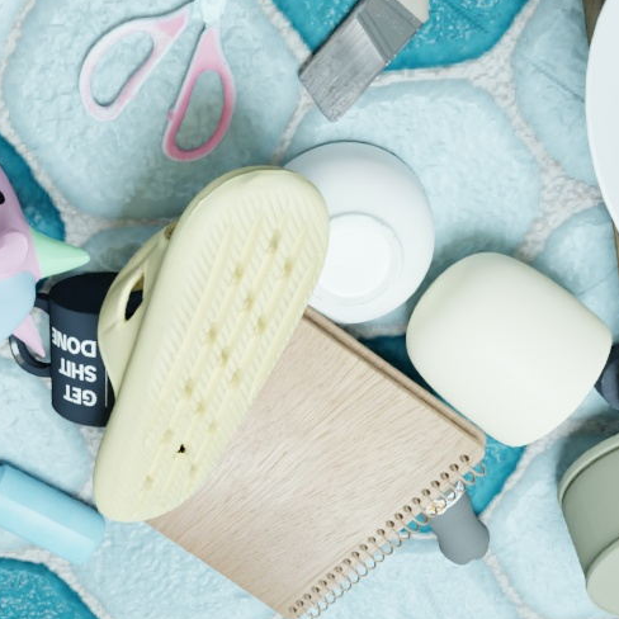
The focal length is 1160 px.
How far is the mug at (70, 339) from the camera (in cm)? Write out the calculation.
Opposite edges: (84, 272), (84, 426)
Real span across the view ≈ 9.9 cm
Apparent span = 426 − 272 = 154 px
Depth = focal length × real span ÷ apparent span = 1160 × 9.9 ÷ 154 = 74.6 cm
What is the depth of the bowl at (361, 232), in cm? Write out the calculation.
Opposite edges: (357, 141), (357, 324)
Real span across the view ≈ 11.2 cm
Apparent span = 324 − 141 = 183 px
Depth = focal length × real span ÷ apparent span = 1160 × 11.2 ÷ 183 = 71.0 cm
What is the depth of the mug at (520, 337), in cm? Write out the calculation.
Opposite edges: (430, 285), (580, 404)
Real span across the view ≈ 12.0 cm
Apparent span = √((580 − 430)² + (404 − 285)²) = 191 px
Depth = focal length × real span ÷ apparent span = 1160 × 12.0 ÷ 191 = 72.9 cm
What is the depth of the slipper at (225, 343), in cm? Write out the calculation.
Opposite edges: (295, 173), (100, 511)
Real span across the view ≈ 22.8 cm
Apparent span = √((295 − 100)² + (511 − 173)²) = 390 px
Depth = focal length × real span ÷ apparent span = 1160 × 22.8 ÷ 390 = 67.8 cm
